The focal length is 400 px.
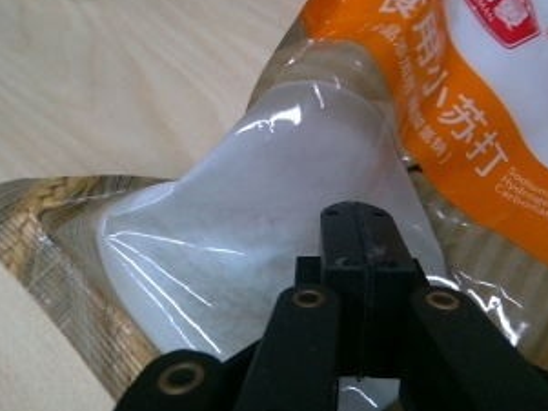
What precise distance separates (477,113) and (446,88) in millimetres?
16

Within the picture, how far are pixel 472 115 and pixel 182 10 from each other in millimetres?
122

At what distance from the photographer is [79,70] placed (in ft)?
0.525

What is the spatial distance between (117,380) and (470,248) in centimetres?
10.9

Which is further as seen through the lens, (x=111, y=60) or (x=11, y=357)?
(x=111, y=60)

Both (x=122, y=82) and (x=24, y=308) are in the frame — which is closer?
(x=24, y=308)

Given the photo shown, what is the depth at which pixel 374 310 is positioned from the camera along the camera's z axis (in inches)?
2.85

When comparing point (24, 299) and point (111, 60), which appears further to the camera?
point (111, 60)

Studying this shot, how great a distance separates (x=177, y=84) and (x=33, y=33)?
0.212 feet

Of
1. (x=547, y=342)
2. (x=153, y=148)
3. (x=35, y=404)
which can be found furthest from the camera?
(x=153, y=148)

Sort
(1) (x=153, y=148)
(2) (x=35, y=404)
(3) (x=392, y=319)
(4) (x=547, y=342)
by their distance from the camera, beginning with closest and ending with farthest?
(3) (x=392, y=319), (4) (x=547, y=342), (2) (x=35, y=404), (1) (x=153, y=148)

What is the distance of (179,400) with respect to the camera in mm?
52

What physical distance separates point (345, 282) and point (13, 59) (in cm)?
16.3

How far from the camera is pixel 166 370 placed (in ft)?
0.189

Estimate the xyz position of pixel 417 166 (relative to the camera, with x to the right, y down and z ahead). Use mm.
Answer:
(46, -13, 123)

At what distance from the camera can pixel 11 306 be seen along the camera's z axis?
0.434ft

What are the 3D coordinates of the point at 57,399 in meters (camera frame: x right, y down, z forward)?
(-0.063, 0.057, 0.122)

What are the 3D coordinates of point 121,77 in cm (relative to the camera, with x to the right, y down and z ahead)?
(-5.8, -4.9, 15.8)

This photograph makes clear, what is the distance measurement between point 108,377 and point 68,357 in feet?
0.048

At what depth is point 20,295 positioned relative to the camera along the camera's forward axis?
0.437 feet

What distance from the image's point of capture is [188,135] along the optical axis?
0.482 feet

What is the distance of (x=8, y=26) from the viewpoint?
0.169 meters

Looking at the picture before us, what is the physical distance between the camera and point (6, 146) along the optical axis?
0.497 ft
